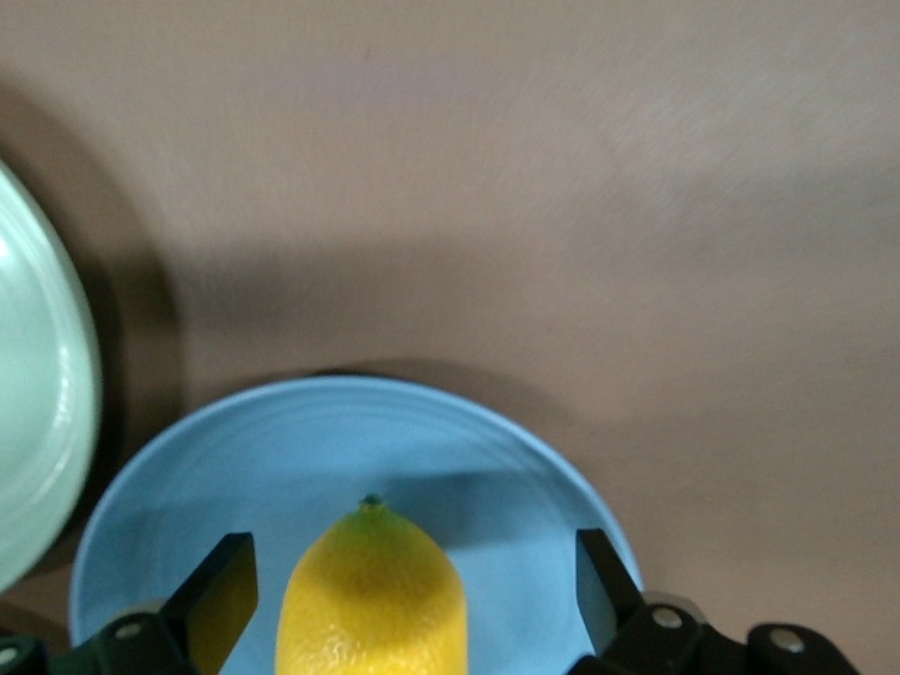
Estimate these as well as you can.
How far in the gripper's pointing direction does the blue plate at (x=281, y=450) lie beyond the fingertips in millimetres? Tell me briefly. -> Estimated 29 millimeters.
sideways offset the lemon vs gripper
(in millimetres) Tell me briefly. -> From here, 12 millimeters to the left.
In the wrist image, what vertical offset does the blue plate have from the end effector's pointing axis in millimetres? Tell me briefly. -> I'd say 18 millimeters up.
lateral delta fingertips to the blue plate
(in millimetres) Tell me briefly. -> 49 millimeters to the left or so.
